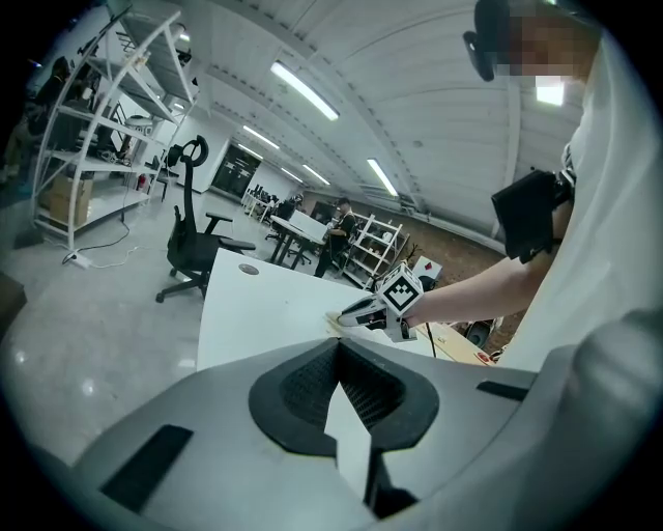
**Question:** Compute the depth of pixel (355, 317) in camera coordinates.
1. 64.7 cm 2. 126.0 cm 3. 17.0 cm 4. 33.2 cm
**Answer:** 4.

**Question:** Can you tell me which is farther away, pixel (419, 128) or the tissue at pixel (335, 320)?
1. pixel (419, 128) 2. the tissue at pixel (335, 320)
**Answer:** 1.

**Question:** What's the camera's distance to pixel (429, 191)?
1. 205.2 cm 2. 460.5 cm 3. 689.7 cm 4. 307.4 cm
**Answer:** 4.

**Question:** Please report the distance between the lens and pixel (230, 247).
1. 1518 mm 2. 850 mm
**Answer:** 2.

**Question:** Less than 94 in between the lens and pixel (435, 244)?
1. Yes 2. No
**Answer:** 2.

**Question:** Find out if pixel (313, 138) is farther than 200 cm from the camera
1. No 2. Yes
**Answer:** 2.

